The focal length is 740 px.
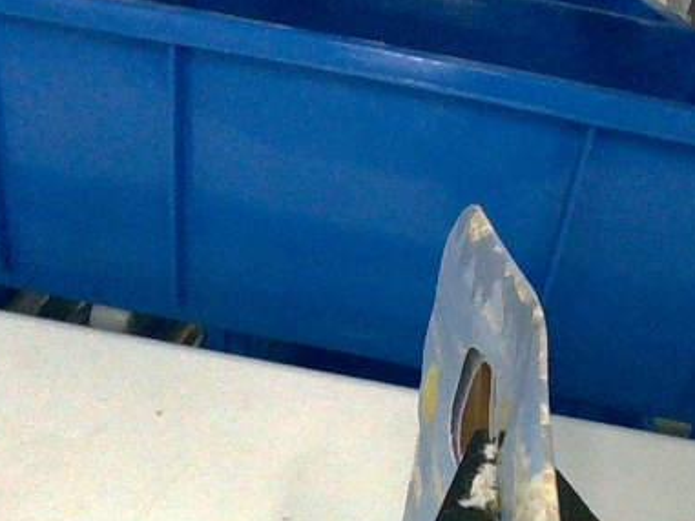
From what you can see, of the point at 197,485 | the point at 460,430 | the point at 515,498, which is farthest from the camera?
the point at 197,485

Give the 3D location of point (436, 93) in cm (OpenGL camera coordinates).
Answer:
(3.9, 7.2, -31.7)

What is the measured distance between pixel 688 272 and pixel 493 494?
29.7 centimetres

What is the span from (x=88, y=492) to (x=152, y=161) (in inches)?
6.18

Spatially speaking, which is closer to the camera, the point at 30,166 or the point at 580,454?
the point at 580,454

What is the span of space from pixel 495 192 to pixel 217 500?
0.583ft

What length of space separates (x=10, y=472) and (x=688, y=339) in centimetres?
30.8

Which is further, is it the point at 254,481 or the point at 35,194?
the point at 35,194

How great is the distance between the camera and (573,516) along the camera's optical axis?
0.074m

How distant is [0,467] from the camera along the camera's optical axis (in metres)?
0.289

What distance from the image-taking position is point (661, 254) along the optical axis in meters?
0.334

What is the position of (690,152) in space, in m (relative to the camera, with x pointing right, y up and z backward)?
(0.150, 0.048, -0.308)

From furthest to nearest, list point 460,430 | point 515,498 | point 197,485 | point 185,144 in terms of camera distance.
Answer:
point 185,144 → point 197,485 → point 460,430 → point 515,498

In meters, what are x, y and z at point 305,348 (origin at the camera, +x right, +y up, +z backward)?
(-0.022, -0.048, -0.403)

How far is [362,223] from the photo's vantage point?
1.170 feet

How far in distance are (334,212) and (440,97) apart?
77 millimetres

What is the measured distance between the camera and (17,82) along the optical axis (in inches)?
14.27

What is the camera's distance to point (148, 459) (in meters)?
0.293

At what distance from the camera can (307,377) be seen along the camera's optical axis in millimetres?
326

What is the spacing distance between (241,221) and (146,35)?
0.094 metres

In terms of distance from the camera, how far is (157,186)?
0.368m

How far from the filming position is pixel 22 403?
314 millimetres

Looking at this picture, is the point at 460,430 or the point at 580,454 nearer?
the point at 460,430
